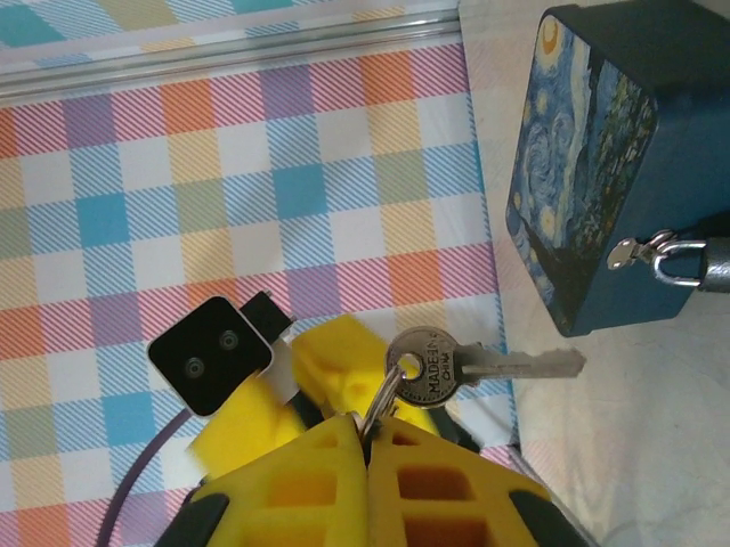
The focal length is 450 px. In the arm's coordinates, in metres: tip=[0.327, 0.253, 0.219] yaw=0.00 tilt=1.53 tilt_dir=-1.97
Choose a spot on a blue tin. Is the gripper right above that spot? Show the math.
Blue tin: pixel (582, 171)
Where the gripper would land: right of the picture
Error right in the picture: about -0.071 m
Error up in the picture: about -0.159 m
Picture right, in the arm's axes = (cos(yaw), sin(yaw)) = (cos(0.00), sin(0.00)) = (1.000, 0.000)
Picture up, in the arm's axes = (-sin(yaw), cos(yaw)) = (0.000, 1.000)
Move = error right * picture right + error up * picture up = -0.071 * (1.000, 0.000) + (-0.159) * (0.000, 1.000) = (-0.071, -0.159) m
New position = tip + move = (0.327, 0.253) + (-0.071, -0.159) = (0.256, 0.094) m
Distance to move = sqrt((-0.071)^2 + (-0.159)^2) = 0.174 m
Lined up (within 0.02 m)? 0.174 >= 0.02, so no
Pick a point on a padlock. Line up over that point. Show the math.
Padlock: pixel (682, 264)
Where the gripper would land: right of the picture
Error right in the picture: about -0.014 m
Error up in the picture: about -0.147 m
Picture right, in the arm's axes = (cos(yaw), sin(yaw)) = (cos(0.00), sin(0.00)) = (1.000, 0.000)
Picture up, in the arm's axes = (-sin(yaw), cos(yaw)) = (0.000, 1.000)
Move = error right * picture right + error up * picture up = -0.014 * (1.000, 0.000) + (-0.147) * (0.000, 1.000) = (-0.014, -0.147) m
New position = tip + move = (0.327, 0.253) + (-0.014, -0.147) = (0.313, 0.106) m
Distance to move = sqrt((-0.014)^2 + (-0.147)^2) = 0.148 m
Lined up before moving (within 0.02 m)? 0.148 >= 0.02, so no
